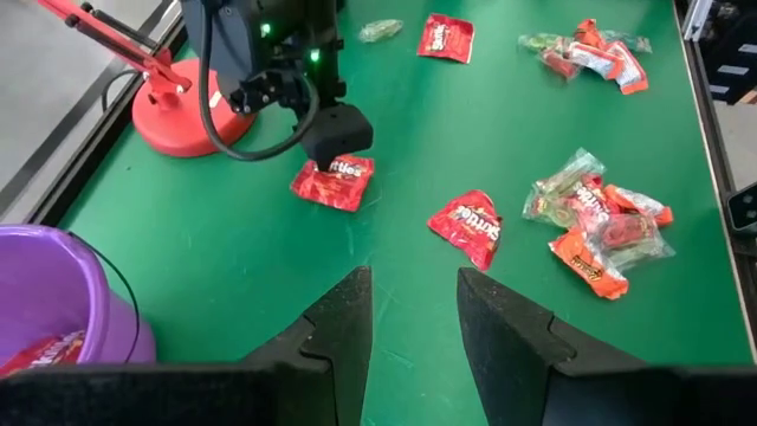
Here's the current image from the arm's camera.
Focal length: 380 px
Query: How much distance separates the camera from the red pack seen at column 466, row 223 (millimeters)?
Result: 404 millimeters
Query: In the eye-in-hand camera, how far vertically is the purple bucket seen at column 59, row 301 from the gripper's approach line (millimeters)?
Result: 124 millimeters down
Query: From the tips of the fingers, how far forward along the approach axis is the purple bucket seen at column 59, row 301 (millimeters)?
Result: 183 millimeters
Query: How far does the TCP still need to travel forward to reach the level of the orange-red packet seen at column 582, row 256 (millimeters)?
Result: 248 millimeters
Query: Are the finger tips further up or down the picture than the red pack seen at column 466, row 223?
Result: down
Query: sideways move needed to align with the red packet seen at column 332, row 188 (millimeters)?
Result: 66 millimeters left
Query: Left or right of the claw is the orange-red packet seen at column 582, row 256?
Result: right
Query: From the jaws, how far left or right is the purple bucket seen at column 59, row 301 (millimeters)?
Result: 287 millimeters left
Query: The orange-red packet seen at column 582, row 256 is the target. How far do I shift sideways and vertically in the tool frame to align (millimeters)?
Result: 189 millimeters right and 112 millimeters down
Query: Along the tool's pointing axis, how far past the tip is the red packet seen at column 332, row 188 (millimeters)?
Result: 314 millimeters
